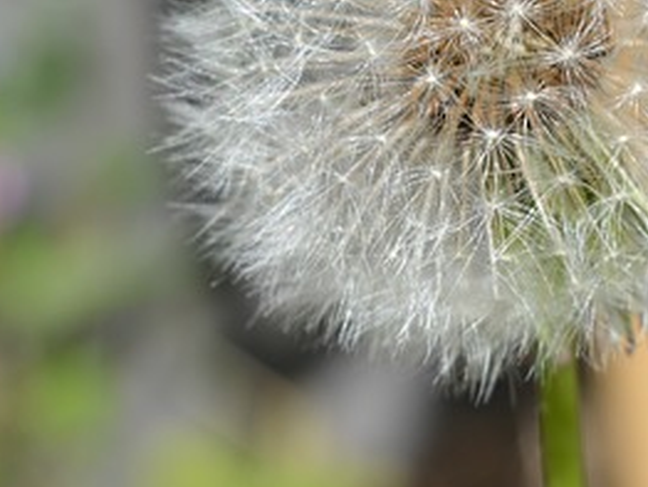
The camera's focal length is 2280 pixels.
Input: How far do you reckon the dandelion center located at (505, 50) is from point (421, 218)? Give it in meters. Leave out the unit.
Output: 0.012
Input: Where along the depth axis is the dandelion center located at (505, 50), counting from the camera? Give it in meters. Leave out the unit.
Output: 0.143
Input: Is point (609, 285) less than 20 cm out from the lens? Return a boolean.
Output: True
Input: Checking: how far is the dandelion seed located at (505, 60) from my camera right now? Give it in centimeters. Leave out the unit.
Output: 14.2
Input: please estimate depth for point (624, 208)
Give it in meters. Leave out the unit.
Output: 0.140
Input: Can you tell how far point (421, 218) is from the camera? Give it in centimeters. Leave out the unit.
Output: 14.2
